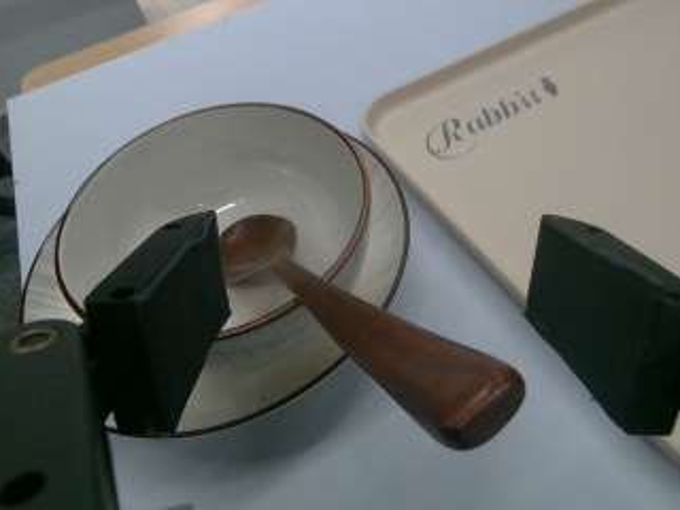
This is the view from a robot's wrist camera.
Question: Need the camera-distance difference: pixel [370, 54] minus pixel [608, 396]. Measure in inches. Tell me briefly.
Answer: By about 10.7 inches.

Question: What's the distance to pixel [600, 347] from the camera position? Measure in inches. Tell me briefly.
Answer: I'd say 3.4 inches.

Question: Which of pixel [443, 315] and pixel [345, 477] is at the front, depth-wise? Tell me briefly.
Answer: The closer one is pixel [345, 477].

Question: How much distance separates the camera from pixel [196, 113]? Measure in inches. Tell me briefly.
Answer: 8.0 inches from the camera.

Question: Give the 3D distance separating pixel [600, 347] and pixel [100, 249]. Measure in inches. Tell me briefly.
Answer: ~7.0 inches

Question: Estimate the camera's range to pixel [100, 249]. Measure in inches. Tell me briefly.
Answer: Looks like 7.4 inches.

